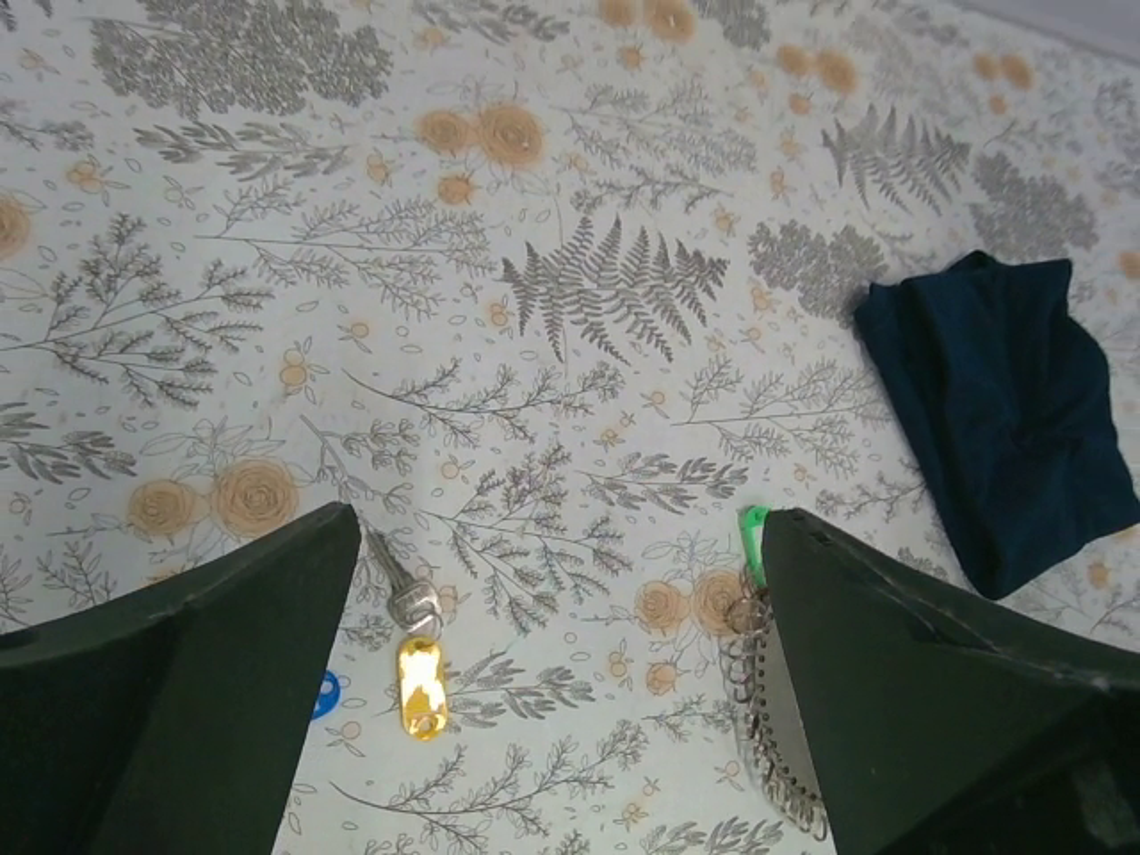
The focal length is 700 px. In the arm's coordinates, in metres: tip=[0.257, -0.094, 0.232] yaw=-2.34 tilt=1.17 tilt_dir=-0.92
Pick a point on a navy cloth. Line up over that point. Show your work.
Navy cloth: pixel (994, 378)
Where the gripper would land: (414, 582)
Offset right in the image: about 0.381 m
Offset up in the image: about 0.145 m
Image right, in the arm's axes = (cos(yaw), sin(yaw)) = (cos(-2.34), sin(-2.34)) = (-0.696, -0.718)
Image up, in the arm's axes = (-sin(yaw), cos(yaw)) = (0.718, -0.696)
Move = offset right * image right + offset up * image up = 0.381 * (-0.696, -0.718) + 0.145 * (0.718, -0.696) = (-0.161, -0.374) m
Target = tip + move = (0.257, -0.094) + (-0.161, -0.374) = (0.096, -0.468) m
Distance to move = sqrt((-0.161)^2 + (-0.374)^2) = 0.407 m
Already lined up (within 0.02 m)? 0.407 >= 0.02, so no
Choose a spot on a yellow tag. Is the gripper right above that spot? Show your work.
Yellow tag: pixel (421, 658)
Where the gripper would land: (414, 582)
Offset right in the image: about 0.005 m
Offset up in the image: about -0.037 m
Image right, in the arm's axes = (cos(yaw), sin(yaw)) = (cos(-2.34), sin(-2.34)) = (-0.696, -0.718)
Image up, in the arm's axes = (-sin(yaw), cos(yaw)) = (0.718, -0.696)
Move = offset right * image right + offset up * image up = 0.005 * (-0.696, -0.718) + (-0.037) * (0.718, -0.696) = (-0.030, 0.022) m
Target = tip + move = (0.257, -0.094) + (-0.030, 0.022) = (0.227, -0.072) m
Distance to move = sqrt((-0.030)^2 + 0.022^2) = 0.037 m
Lined up (within 0.02 m)? 0.037 >= 0.02, so no
